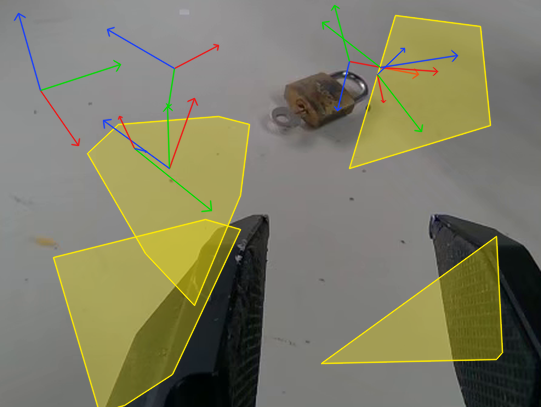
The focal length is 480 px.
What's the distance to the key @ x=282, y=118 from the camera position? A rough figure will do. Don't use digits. eight inches
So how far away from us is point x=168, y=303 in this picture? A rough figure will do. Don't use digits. three inches
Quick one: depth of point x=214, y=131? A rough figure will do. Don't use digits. eight inches
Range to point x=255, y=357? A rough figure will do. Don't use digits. three inches
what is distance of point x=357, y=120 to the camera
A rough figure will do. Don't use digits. nine inches
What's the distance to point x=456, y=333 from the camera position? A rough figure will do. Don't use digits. three inches
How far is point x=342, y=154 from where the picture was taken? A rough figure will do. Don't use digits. eight inches
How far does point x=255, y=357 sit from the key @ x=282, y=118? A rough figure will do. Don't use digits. six inches
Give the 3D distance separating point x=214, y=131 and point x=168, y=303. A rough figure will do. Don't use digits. five inches
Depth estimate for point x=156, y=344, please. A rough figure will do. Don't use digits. three inches
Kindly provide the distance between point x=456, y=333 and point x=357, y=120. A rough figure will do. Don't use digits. six inches
